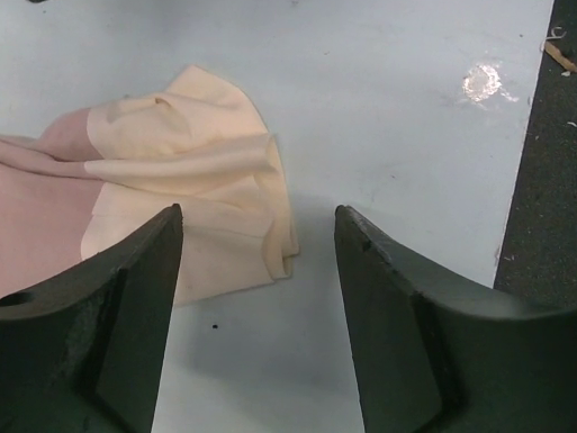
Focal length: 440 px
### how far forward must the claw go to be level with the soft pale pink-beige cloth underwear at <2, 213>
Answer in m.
Around 0.029 meters to go.

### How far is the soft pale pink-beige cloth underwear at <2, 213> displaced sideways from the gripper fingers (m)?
0.116 meters to the left, roughly.

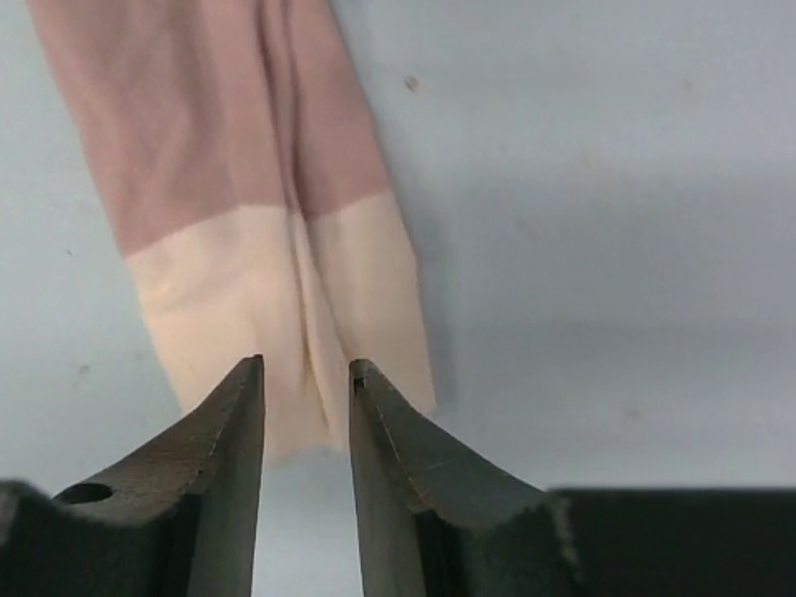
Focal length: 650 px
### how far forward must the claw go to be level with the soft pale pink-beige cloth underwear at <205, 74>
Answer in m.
Around 0.096 meters to go.

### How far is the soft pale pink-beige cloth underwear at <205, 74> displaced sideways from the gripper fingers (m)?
0.031 meters to the left, roughly.

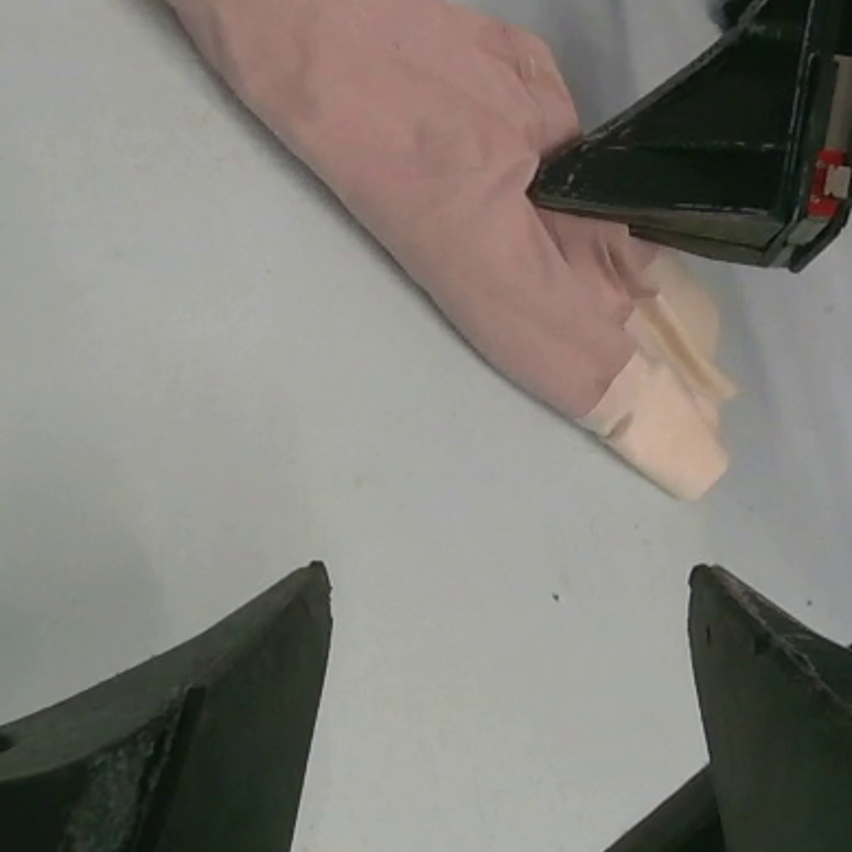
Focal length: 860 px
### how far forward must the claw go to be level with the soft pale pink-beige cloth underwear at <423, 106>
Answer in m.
Around 0.175 meters to go.

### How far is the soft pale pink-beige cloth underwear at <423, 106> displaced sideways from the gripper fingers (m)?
0.026 meters to the left, roughly.

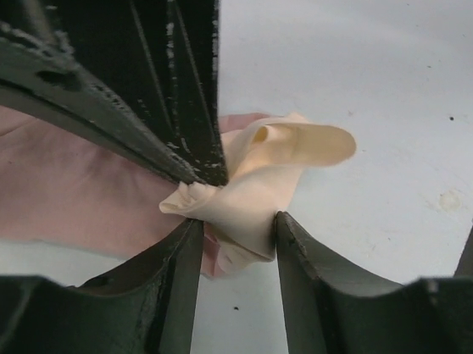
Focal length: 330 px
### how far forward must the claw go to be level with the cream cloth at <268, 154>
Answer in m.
Around 0.020 meters to go.

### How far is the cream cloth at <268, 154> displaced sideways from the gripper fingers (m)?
0.013 meters to the right, roughly.

